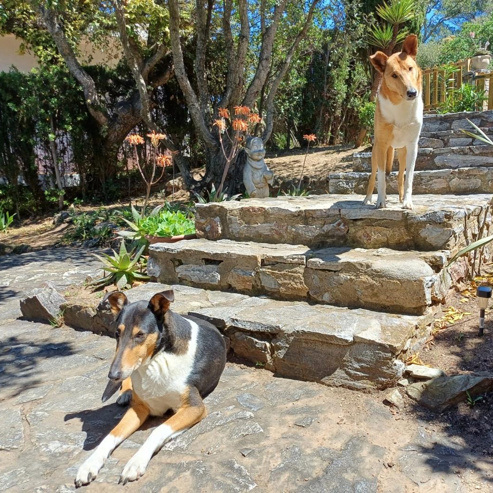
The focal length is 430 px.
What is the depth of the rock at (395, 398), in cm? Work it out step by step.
Endpoints: (384, 397), (404, 405)
Real size ≈ 13.8 cm
Apparent size = sqrt((404 - 384)^2 + (405 - 397)^2) = 22 px
Depth = focal length * real size / apparent size = 430 * 13.8 / 22 = 269.7 cm
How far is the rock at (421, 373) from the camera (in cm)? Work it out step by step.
Endpoints: (404, 369), (443, 375)
Real size ≈ 26.4 cm
Apparent size = sqrt((443 - 404)^2 + (375 - 369)^2) = 39 px
Depth = focal length * real size / apparent size = 430 * 26.4 / 39 = 291.1 cm
